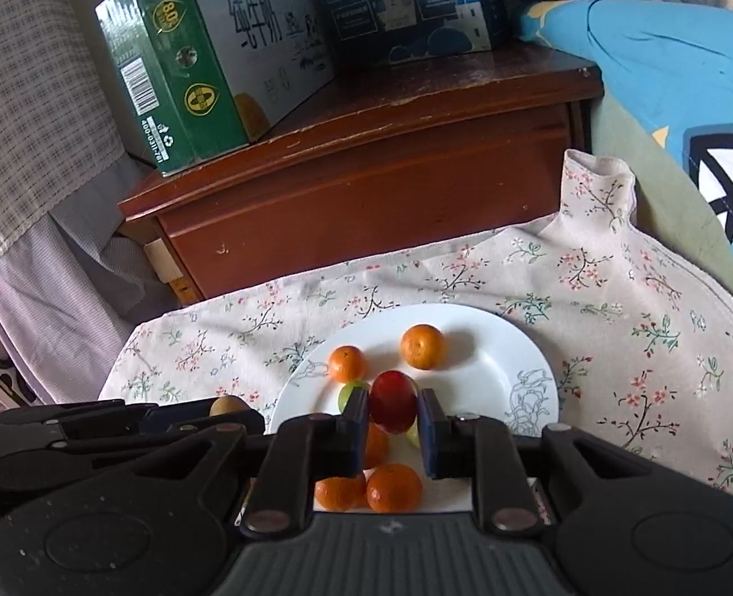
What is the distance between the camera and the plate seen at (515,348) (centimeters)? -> 28.7 centimeters
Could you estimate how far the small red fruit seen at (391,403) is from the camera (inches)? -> 5.3 inches
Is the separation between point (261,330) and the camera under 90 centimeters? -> yep
